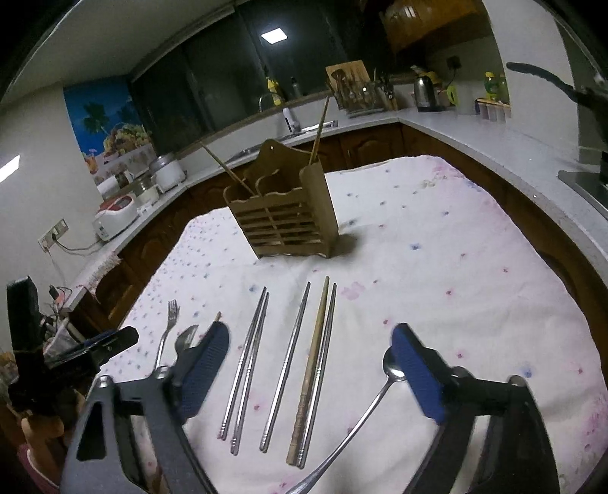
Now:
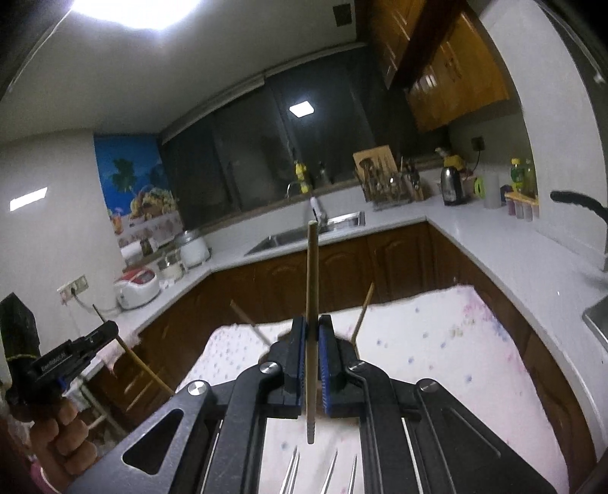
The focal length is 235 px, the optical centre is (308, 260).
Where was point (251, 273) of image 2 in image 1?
[226, 183]
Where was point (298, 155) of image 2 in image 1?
[270, 73]
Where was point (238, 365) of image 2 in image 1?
[210, 239]
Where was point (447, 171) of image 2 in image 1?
[420, 80]
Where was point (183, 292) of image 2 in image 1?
[160, 209]
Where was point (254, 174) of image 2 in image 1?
[226, 95]
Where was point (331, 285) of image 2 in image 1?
hidden
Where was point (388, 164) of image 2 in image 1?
[360, 75]
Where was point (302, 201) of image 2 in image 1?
[275, 114]
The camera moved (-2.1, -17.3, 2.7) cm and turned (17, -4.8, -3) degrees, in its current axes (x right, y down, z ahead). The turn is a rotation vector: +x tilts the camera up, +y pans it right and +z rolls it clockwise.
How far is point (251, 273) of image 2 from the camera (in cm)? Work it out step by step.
Same point in image 1: (226, 183)
Lens distortion: too large to triangulate
Depth by eye ≈ 150.2 cm
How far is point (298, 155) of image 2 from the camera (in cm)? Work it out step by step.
Same point in image 1: (270, 73)
Lens distortion: too large to triangulate
Depth by eye ≈ 184.7 cm
